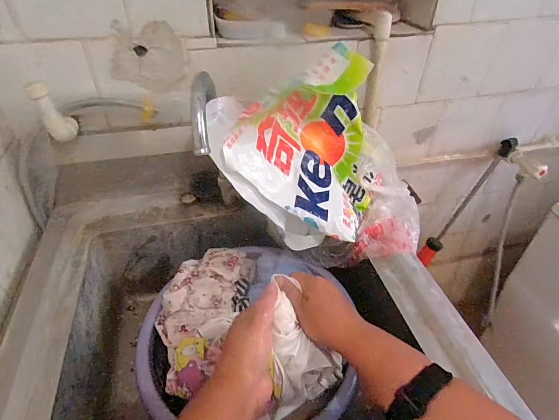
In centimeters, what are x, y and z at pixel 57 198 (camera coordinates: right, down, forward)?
(-39.0, -2.0, 60.0)

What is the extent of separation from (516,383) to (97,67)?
52.03 inches

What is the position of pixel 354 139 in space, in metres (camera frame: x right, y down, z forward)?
(0.129, -0.122, 0.592)

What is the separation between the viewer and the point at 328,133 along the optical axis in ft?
1.977

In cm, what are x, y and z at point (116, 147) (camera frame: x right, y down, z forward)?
(-29.4, -11.3, 61.6)

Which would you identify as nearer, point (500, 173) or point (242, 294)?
point (242, 294)

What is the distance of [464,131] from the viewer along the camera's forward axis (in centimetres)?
78.9

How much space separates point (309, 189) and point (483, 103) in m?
0.489

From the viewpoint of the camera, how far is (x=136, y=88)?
562 mm

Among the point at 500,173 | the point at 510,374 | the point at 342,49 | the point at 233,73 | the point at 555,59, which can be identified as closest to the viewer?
the point at 342,49

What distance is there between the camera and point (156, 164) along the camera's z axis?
25.34 inches

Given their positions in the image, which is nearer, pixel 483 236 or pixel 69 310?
pixel 69 310

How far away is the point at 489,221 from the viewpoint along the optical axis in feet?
3.356

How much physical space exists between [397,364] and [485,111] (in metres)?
0.657

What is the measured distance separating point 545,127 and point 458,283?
56.7 centimetres

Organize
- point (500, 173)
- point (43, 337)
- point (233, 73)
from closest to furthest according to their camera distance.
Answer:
point (43, 337), point (233, 73), point (500, 173)

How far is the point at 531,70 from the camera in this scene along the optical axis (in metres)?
0.703

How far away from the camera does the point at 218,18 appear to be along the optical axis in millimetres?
563

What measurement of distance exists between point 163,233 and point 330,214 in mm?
307

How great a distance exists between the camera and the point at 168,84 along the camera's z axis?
57.3 centimetres

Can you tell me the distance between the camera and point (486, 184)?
0.973 m

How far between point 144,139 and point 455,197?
0.777 m
